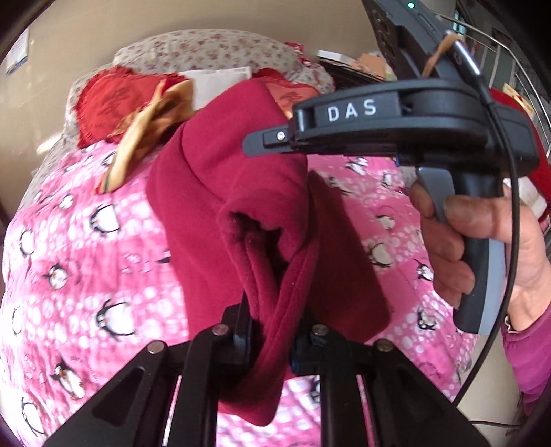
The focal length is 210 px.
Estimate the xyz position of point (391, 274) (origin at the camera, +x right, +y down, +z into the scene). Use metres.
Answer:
(0.189, 0.060, 0.274)

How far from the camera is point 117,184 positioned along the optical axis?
0.810 ft

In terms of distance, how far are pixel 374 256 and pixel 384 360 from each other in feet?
0.868

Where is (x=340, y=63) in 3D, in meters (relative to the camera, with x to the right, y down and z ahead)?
(0.514, -1.187, 1.027)

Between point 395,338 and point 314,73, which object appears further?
point 314,73

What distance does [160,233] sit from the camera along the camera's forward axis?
0.244m

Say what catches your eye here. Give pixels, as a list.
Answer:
- pink sleeve [527, 358]
- dark red garment [241, 213]

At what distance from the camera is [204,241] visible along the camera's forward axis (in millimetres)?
135

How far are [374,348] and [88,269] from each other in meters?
0.296

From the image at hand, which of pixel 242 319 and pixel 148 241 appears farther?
pixel 148 241

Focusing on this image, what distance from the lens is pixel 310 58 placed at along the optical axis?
2.910 ft

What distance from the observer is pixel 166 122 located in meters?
0.286

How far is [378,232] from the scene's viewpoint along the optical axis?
0.314 metres

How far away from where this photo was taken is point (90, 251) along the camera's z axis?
206 mm

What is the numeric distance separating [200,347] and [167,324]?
0.156m

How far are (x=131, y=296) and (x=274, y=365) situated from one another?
0.203 metres

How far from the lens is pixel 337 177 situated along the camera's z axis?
364mm

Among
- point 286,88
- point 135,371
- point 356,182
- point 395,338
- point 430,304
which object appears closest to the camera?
point 135,371
